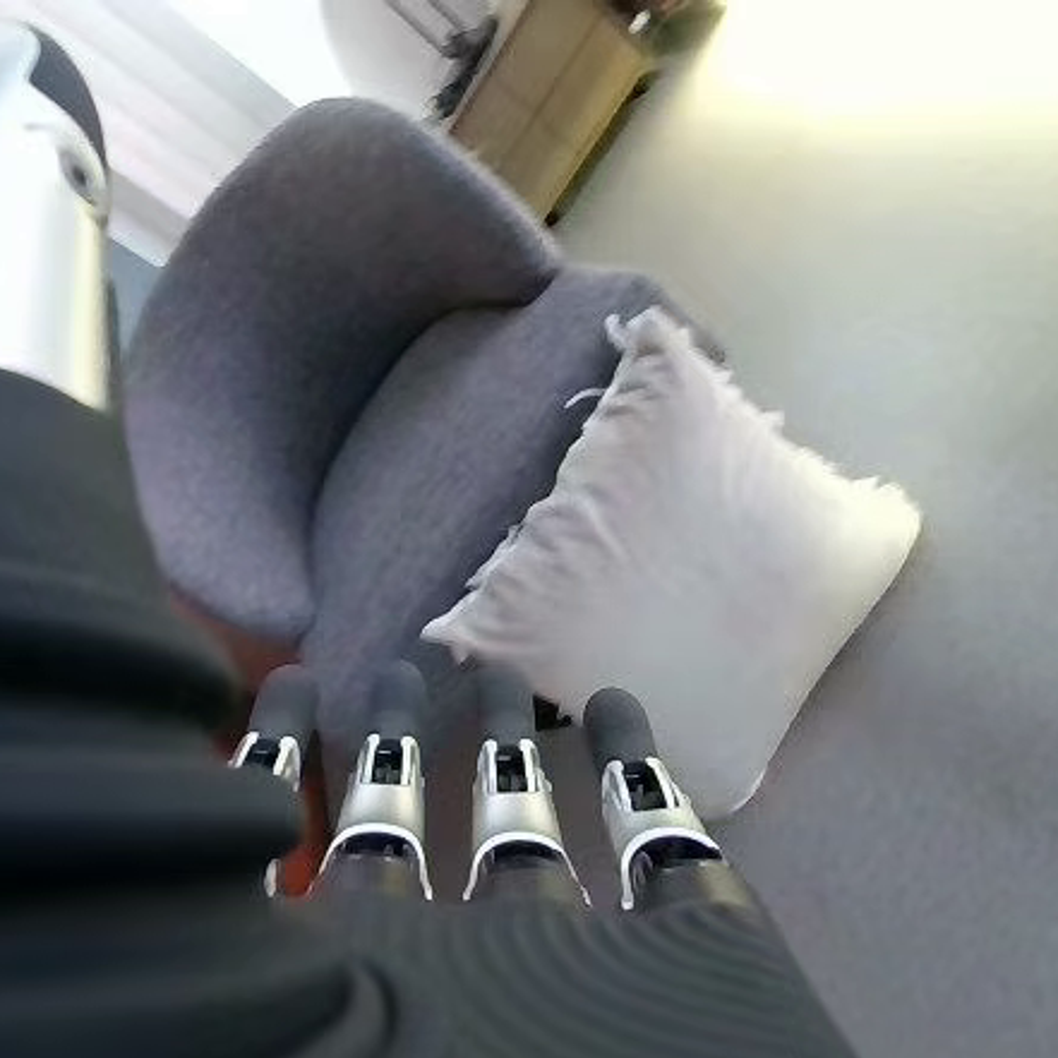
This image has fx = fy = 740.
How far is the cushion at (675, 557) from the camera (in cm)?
74.5
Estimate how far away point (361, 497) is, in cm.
108.5
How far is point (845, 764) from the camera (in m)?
0.776
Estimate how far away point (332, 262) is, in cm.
121.8
